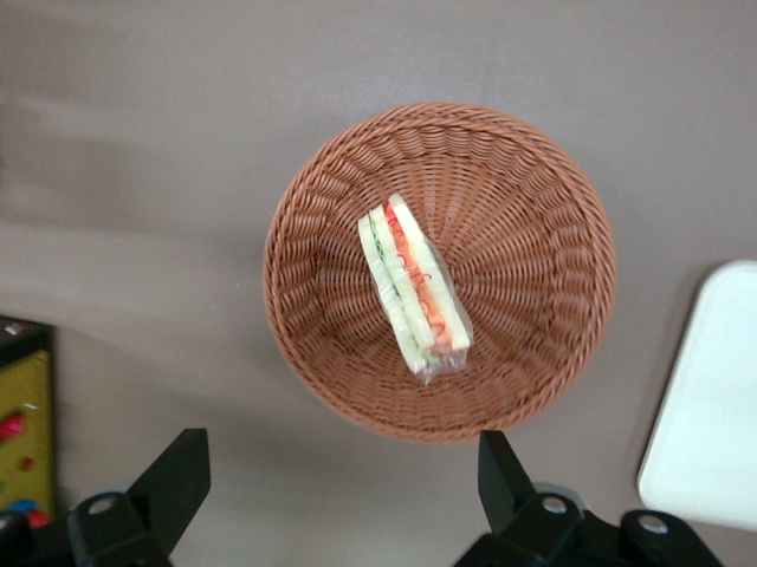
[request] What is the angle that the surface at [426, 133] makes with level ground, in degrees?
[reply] roughly 63°
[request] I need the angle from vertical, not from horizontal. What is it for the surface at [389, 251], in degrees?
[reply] roughly 45°
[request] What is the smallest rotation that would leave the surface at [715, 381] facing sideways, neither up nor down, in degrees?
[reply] roughly 90°
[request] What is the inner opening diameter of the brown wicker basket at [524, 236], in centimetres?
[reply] roughly 27.3 centimeters
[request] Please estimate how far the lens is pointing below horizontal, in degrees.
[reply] roughly 76°
